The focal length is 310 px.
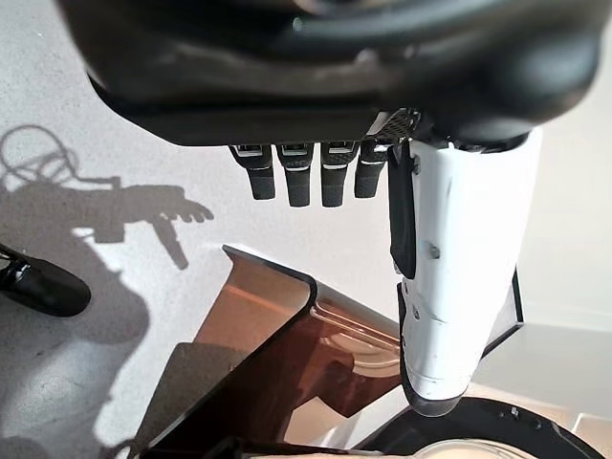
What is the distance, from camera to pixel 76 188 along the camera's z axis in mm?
495

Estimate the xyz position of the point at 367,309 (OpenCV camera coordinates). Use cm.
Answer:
(6.8, 11.2, 40.1)

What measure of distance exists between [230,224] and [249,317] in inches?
7.99

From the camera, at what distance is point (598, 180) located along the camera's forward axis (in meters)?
1.26

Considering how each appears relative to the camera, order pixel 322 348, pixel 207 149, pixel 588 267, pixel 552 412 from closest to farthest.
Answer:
pixel 322 348, pixel 207 149, pixel 552 412, pixel 588 267

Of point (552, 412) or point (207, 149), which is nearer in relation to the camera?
point (207, 149)

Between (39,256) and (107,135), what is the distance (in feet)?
0.72

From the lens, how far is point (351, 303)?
1.235ft

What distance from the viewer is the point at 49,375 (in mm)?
453

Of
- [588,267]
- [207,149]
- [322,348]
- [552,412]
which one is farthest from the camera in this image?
[588,267]

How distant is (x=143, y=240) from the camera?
1.801ft

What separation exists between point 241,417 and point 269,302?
0.27 m

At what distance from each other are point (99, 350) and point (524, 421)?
2.178ft

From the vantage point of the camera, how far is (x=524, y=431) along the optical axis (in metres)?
0.45

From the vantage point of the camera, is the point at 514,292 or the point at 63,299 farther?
the point at 514,292

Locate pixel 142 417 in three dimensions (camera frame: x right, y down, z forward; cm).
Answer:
(-29.3, 32.9, 52.2)

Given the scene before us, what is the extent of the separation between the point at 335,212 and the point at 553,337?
1326 mm

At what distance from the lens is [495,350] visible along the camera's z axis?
136.4 centimetres

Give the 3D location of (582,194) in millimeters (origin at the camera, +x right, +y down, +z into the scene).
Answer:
(1130, -119, 1304)

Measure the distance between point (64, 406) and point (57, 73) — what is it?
1.708 ft

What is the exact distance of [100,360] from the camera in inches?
19.40

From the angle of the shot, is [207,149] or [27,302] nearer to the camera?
[27,302]

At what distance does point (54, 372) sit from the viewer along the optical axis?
1.499 ft
